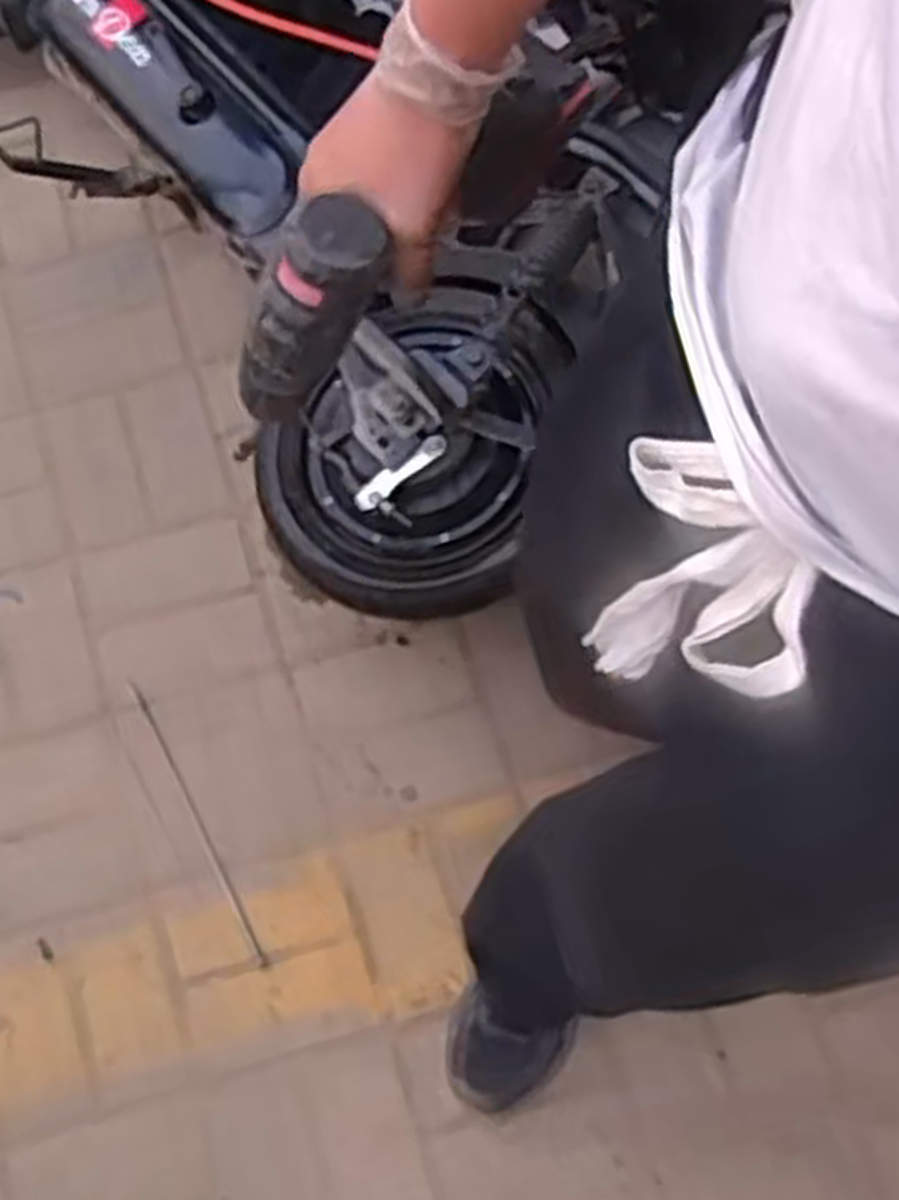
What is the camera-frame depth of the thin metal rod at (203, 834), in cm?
124.2
